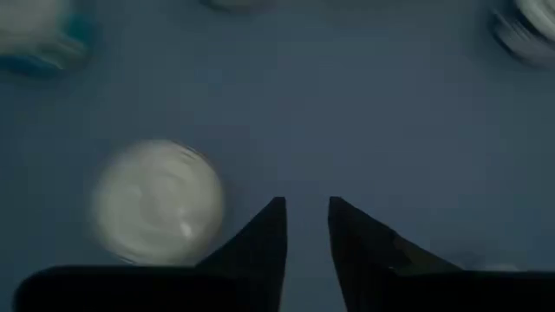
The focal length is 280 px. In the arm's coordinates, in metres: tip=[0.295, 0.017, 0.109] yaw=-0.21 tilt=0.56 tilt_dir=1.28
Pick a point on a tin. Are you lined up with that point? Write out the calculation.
Tin: pixel (156, 204)
Where the gripper would land: (285, 211)
Gap right in the picture ≈ -0.090 m
Gap up in the picture ≈ 0.003 m
Picture right, in the arm's axes = (cos(yaw), sin(yaw)) = (cos(-0.21), sin(-0.21)) = (0.978, -0.208)
Picture up, in the arm's axes = (-sin(yaw), cos(yaw)) = (0.208, 0.978)
Move = gap right × picture right + gap up × picture up = -0.090 × (0.978, -0.208) + 0.003 × (0.208, 0.978) = (-0.087, 0.022) m
New position = tip + move = (0.295, 0.017) + (-0.087, 0.022) = (0.208, 0.039) m
Length of the move = √((-0.087)² + 0.022²) = 0.090 m
Lined up (within 0.02 m)? 0.090 ≥ 0.02, so no
